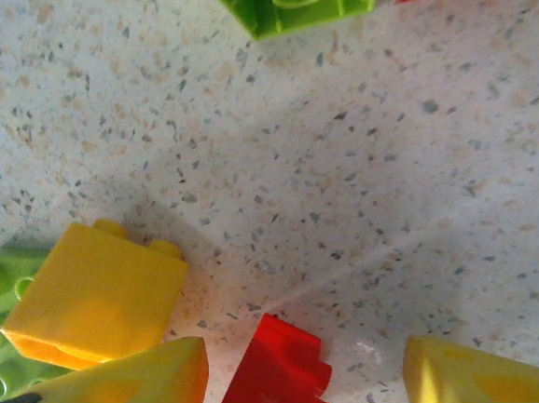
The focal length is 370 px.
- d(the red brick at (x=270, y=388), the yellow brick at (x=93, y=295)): 0.047 meters
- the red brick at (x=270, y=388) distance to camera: 0.083 meters
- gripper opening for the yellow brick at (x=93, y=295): 0.032 meters
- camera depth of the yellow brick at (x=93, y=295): 0.086 meters
